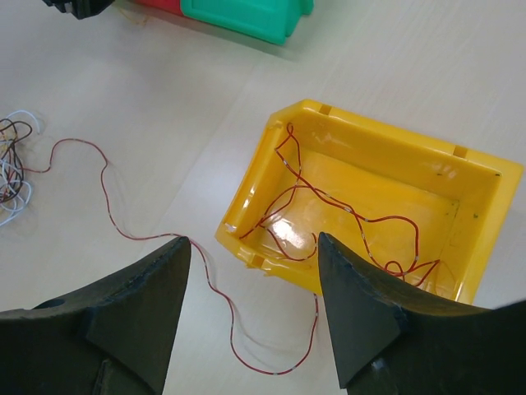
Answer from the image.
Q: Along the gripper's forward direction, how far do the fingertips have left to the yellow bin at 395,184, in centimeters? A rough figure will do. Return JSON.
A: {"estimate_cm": 10}
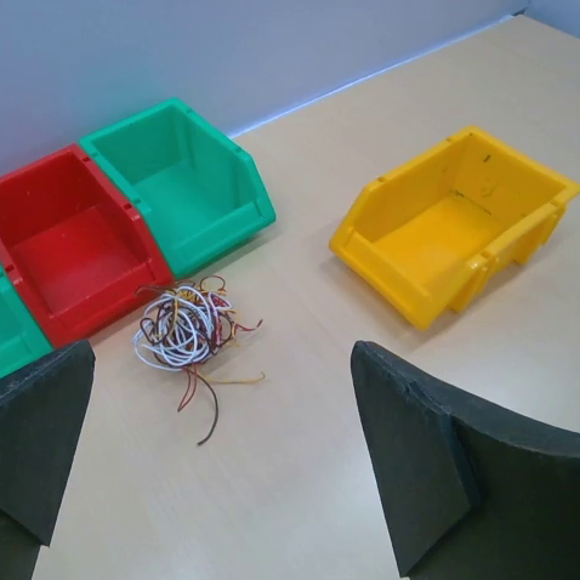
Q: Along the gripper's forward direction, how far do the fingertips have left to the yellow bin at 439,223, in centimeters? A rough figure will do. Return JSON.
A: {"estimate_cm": 28}
